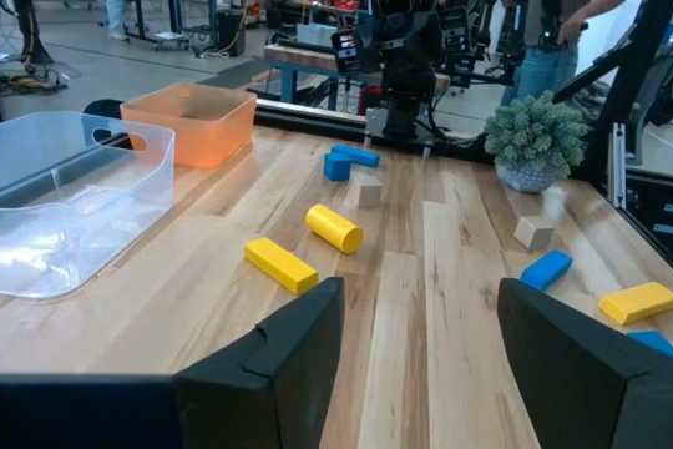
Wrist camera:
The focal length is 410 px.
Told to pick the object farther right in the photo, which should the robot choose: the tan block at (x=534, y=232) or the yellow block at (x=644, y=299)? the yellow block
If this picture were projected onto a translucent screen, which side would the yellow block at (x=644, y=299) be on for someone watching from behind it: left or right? left
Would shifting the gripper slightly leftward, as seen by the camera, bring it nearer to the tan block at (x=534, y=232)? no
